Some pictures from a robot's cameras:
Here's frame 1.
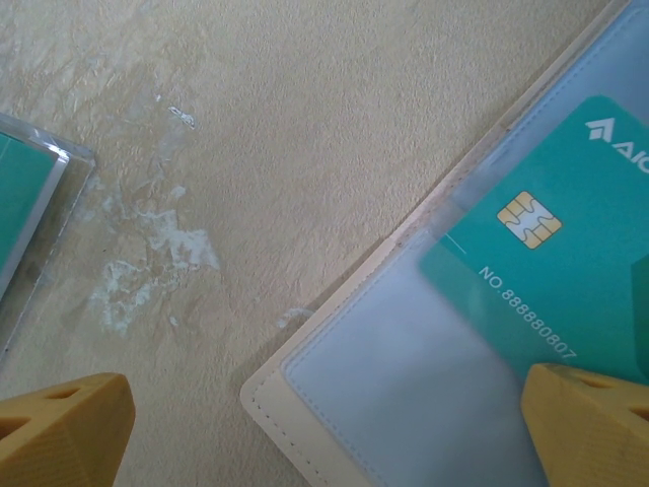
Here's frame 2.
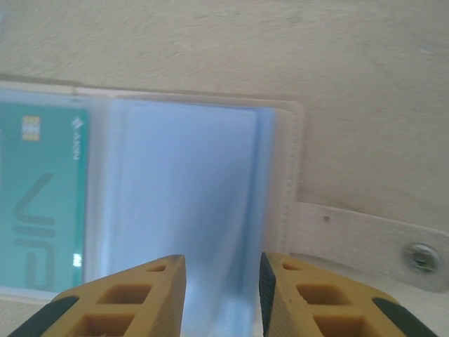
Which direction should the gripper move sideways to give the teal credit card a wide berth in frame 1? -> left
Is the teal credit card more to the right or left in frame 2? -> left
